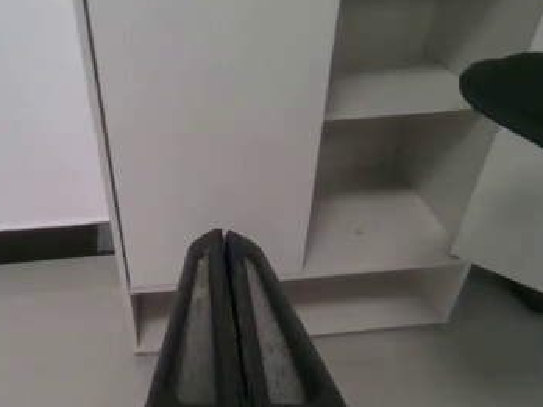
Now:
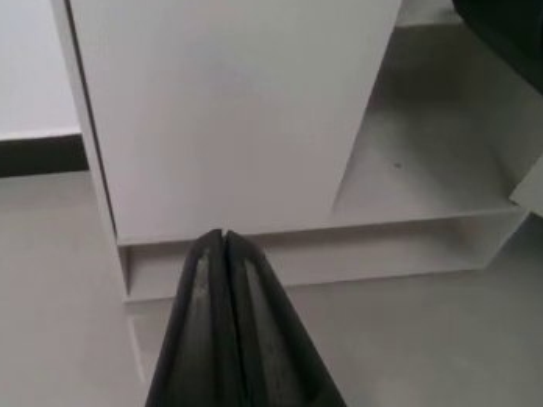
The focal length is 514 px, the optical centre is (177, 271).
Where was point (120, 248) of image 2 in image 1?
[133, 297]
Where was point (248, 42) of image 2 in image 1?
[224, 126]
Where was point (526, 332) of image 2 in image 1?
[491, 374]
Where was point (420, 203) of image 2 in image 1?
[379, 260]
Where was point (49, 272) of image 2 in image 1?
[71, 332]
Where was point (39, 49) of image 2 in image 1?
[72, 154]
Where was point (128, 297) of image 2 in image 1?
[139, 347]
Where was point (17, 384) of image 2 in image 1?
out of view
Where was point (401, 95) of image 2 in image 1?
[358, 182]
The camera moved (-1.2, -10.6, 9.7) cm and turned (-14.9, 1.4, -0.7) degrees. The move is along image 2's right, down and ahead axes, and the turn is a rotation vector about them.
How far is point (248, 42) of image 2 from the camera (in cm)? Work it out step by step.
Match in image 1: (224, 126)
Lens distortion: small
Without the rotation = (224, 126) rotated by (14.9, -1.4, 0.7) degrees = (219, -33)
Parallax in y = -33 − 42 = -75 px
Pixels from centre = -33 − 271 = -304 px
Depth = (focal length × move down − pixels from centre × move ahead) / parallax = (514 × (-10.6) − (-304) × 9.7) / (-75) = (-5448.4 − (-2948.8)) / (-75) = -2499.6 / (-75) = 33.3 cm
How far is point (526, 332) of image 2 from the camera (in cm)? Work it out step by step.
Match in image 1: (491, 374)
Lens distortion: too large to triangulate
Estimated depth ≈ 57.8 cm
